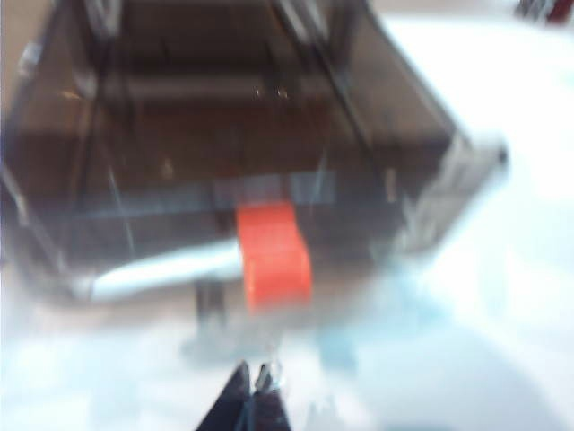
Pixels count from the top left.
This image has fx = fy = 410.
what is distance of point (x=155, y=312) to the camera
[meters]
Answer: 0.217
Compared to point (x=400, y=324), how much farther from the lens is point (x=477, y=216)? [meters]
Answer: 0.072
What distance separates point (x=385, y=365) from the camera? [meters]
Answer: 0.212
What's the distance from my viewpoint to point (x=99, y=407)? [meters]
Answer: 0.182
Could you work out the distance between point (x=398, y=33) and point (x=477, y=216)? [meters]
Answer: 0.331
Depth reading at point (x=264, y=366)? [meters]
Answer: 0.203
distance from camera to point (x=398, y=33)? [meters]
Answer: 0.532
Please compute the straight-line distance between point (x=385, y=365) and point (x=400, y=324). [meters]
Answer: 0.028
